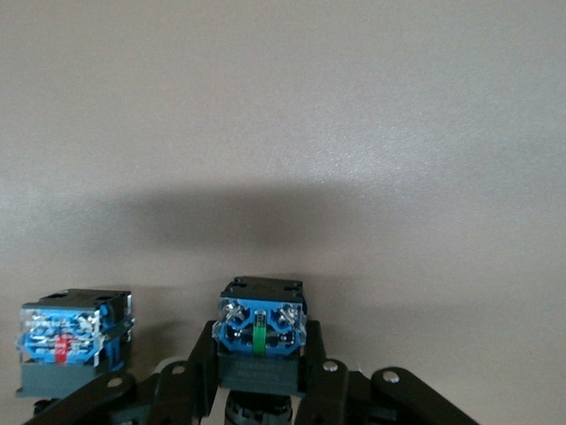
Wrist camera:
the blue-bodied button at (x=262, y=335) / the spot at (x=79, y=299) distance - 88 millimeters
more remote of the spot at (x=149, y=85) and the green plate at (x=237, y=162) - Green plate not visible
